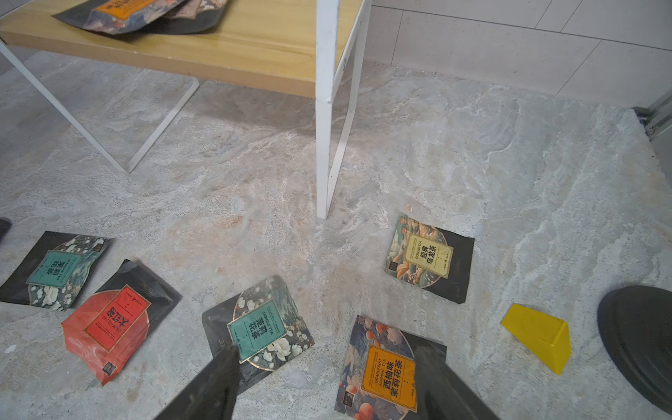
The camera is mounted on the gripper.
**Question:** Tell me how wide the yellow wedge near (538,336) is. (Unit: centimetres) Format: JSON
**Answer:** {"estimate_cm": 3.7}

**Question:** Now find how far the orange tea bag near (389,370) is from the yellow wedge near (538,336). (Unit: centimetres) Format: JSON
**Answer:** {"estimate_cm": 14.1}

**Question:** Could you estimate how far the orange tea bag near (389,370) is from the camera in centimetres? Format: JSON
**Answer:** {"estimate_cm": 22.1}

